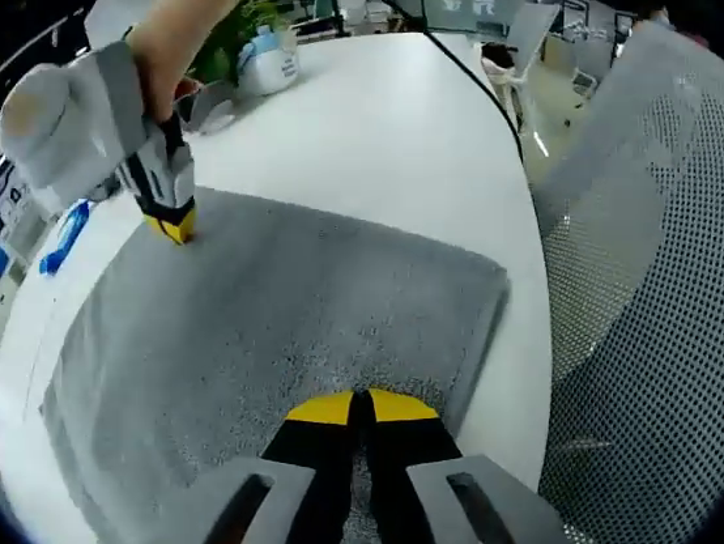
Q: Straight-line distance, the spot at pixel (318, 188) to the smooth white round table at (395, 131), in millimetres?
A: 122
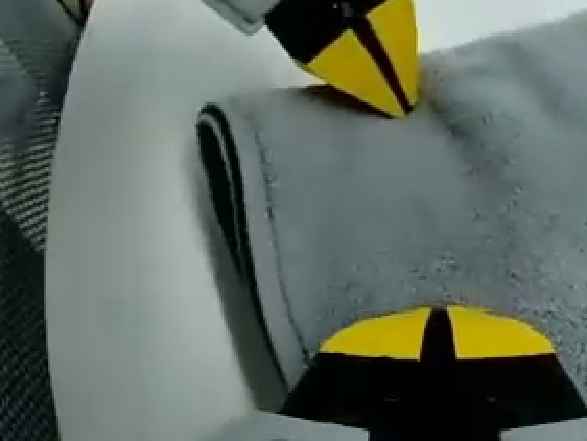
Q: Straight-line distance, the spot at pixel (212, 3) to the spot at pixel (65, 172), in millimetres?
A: 104
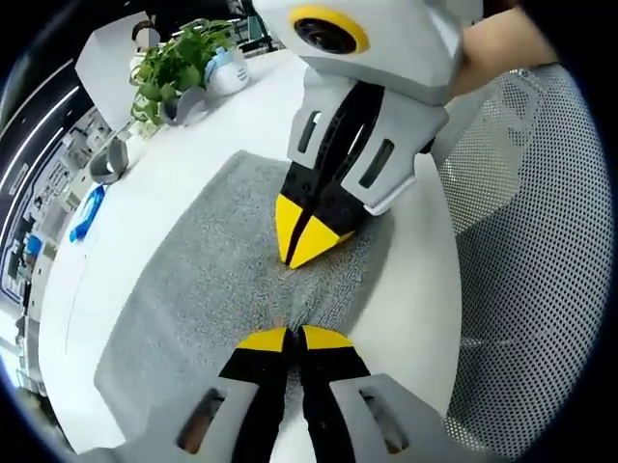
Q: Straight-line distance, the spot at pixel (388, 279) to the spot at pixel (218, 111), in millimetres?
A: 497
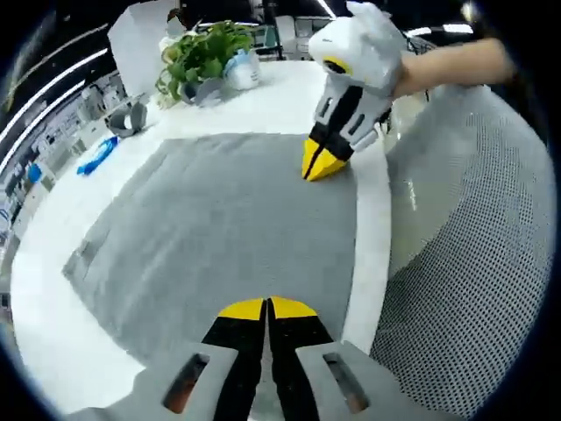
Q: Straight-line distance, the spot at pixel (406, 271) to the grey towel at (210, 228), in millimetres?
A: 211
